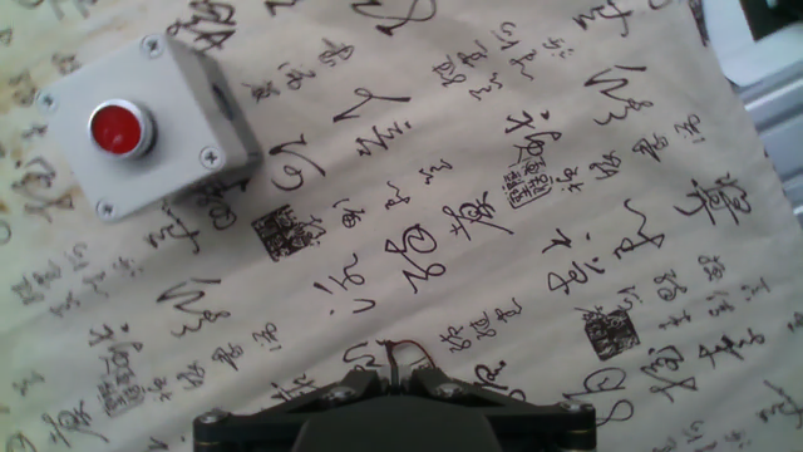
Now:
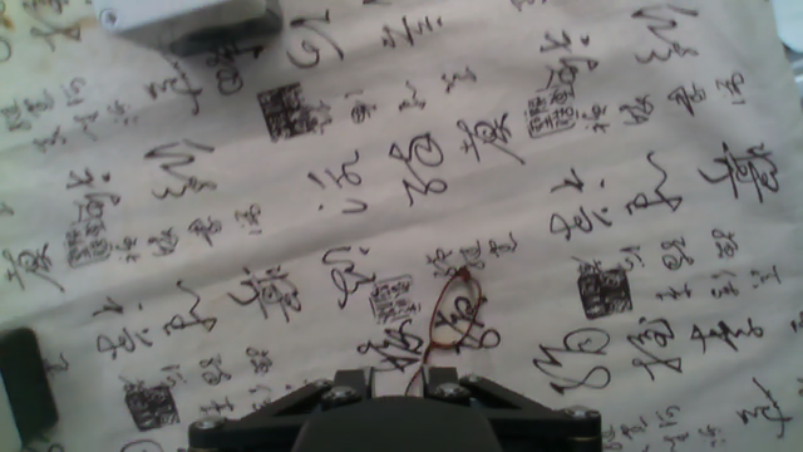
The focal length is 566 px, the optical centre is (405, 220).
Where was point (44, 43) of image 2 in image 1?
[40, 217]
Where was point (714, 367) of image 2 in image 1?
[725, 378]
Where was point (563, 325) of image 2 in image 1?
[580, 371]
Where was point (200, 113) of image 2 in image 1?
[200, 251]
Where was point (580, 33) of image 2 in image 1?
[539, 109]
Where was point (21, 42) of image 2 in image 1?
[18, 220]
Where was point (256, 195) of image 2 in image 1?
[269, 313]
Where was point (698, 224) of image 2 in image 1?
[684, 254]
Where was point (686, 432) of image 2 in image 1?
[714, 441]
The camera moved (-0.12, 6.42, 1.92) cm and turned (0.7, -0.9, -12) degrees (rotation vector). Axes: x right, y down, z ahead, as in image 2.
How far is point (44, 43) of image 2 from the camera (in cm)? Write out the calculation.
In image 1: (40, 217)
Lens distortion: small
Without the rotation = (40, 217) rotated by (-0.7, 0.9, 12) degrees = (60, 150)
Shift in y = 150 − 43 = 107 px
Pixels from centre = 150 − 220 = -70 px
Depth = (focal length × move down − pixels from centre × move ahead) / shift = (566 × 6.42 − (-70) × 1.92) / 107 = (3633.72 − (-134.4)) / 107 = 3768.12 / 107 = 35.2 cm
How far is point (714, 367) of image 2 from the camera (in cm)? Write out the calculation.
In image 1: (725, 378)
Lens distortion: small
Without the rotation = (725, 378) rotated by (-0.7, 0.9, 12) degrees = (697, 452)
Shift in y = 452 − 367 = 85 px
Pixels from centre = 452 − 220 = 232 px
Depth = (focal length × move down − pixels from centre × move ahead) / shift = (566 × 6.42 − 232 × 1.92) / 85 = (3633.72 − 445.44) / 85 = 3188.28 / 85 = 37.5 cm
